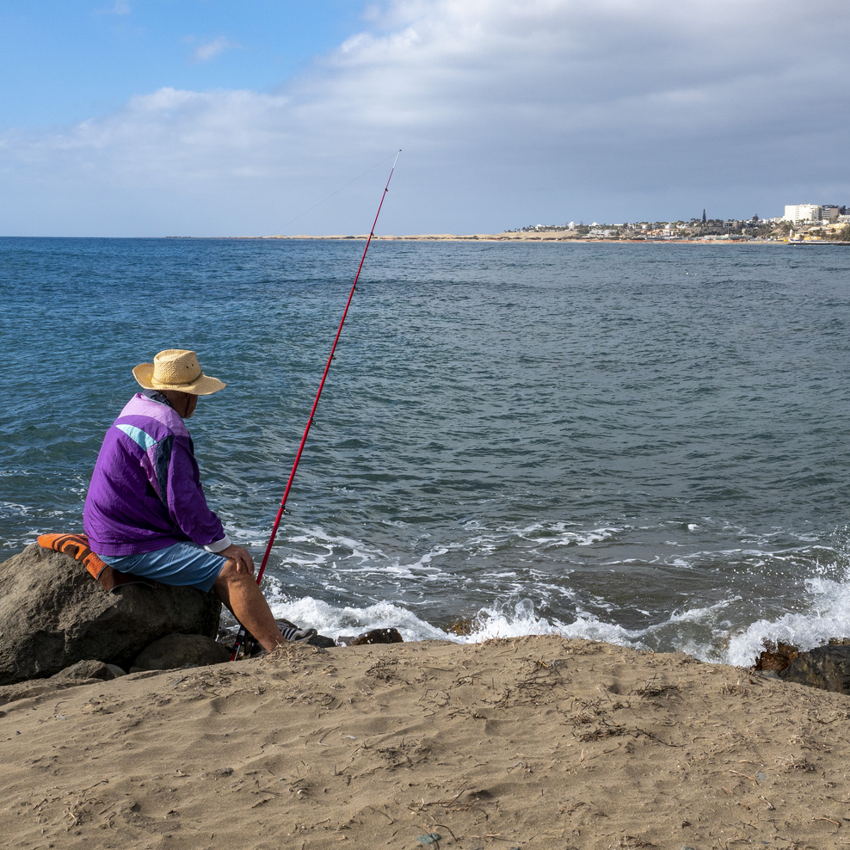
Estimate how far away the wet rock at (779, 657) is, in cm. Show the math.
Edge pixels: (758, 656), (798, 656)
Real size ≈ 31.4 cm
Size in the image = 798 - 758 = 40 px
Focal length ≈ 760 px
Distance = focal length * real size / size in the image = 760 * 31.4 / 40 = 596.6 cm
